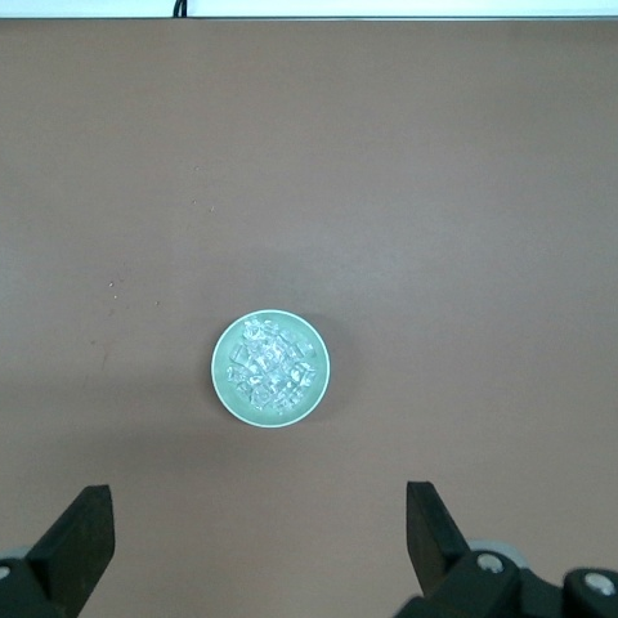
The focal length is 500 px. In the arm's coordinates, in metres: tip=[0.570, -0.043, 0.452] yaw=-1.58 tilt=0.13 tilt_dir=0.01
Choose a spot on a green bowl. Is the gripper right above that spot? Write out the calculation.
Green bowl: pixel (296, 346)
Going straight down, the gripper lands at: (281, 364)
Offset right in the image ≈ 0.019 m
Offset up in the image ≈ 0.021 m
Image right, in the arm's axes = (cos(yaw), sin(yaw)) = (cos(-1.58), sin(-1.58)) = (-0.009, -1.000)
Image up, in the arm's axes = (-sin(yaw), cos(yaw)) = (1.000, -0.009)
Move = offset right · image right + offset up · image up = 0.019 · (-0.009, -1.000) + 0.021 · (1.000, -0.009) = (0.021, -0.019) m
Goal = tip + move = (0.570, -0.043) + (0.021, -0.019) = (0.591, -0.062) m
Distance to move = √(0.021² + (-0.019)²) = 0.028 m
Lined up (within 0.02 m)? 0.028 ≥ 0.02, so no
